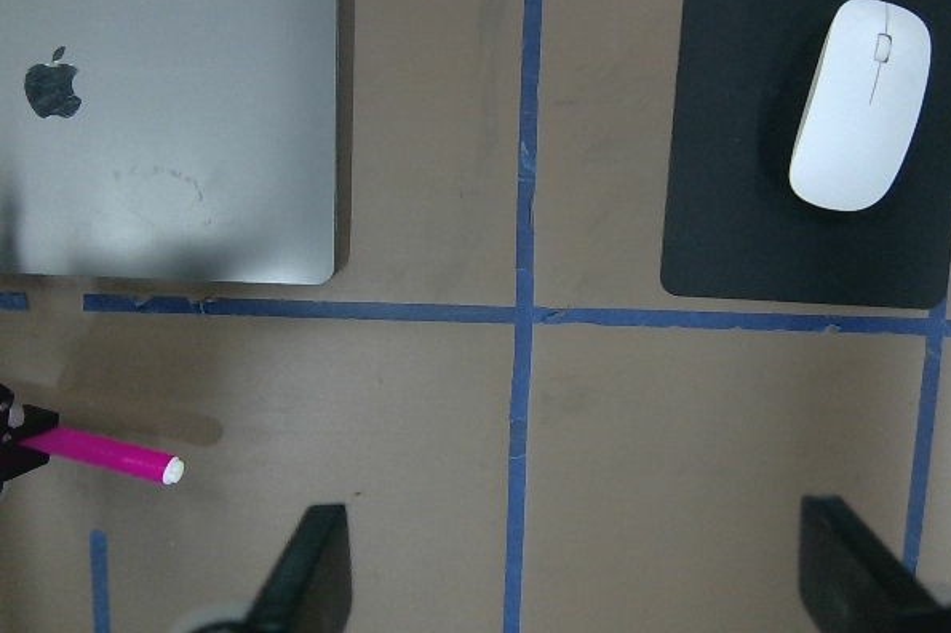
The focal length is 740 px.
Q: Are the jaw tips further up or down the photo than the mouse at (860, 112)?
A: down
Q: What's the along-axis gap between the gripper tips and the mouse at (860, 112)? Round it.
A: 25 cm
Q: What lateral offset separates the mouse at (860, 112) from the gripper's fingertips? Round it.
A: right by 17 cm
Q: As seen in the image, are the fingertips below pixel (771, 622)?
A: no
